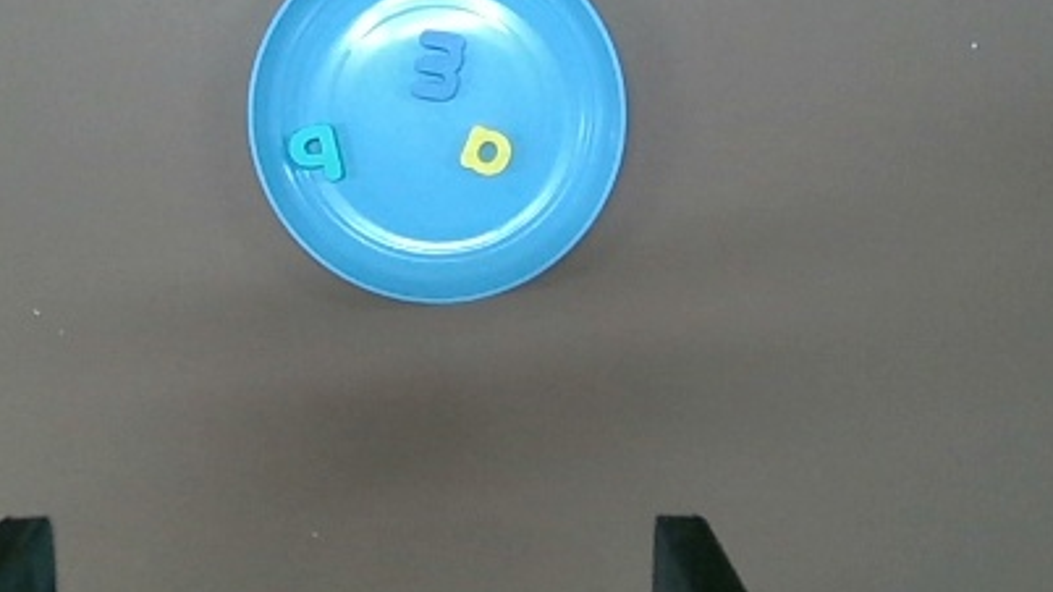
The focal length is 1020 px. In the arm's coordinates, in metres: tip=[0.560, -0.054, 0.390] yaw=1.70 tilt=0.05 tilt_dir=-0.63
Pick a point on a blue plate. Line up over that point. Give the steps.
Blue plate: pixel (441, 129)
Where the gripper would land: (430, 179)
Offset right in the image ≈ 0.007 m
Offset up in the image ≈ 0.027 m
Image right, in the arm's axes = (cos(yaw), sin(yaw)) = (cos(1.70), sin(1.70)) = (-0.129, 0.992)
Image up, in the arm's axes = (-sin(yaw), cos(yaw)) = (-0.992, -0.129)
Move = offset right * image right + offset up * image up = 0.007 * (-0.129, 0.992) + 0.027 * (-0.992, -0.129) = (-0.028, 0.003) m
Target = tip + move = (0.560, -0.054) + (-0.028, 0.003) = (0.532, -0.051) m
Distance to move = sqrt((-0.028)^2 + 0.003^2) = 0.028 m
Lined up before the move (within 0.02 m)? 0.028 >= 0.02, so no
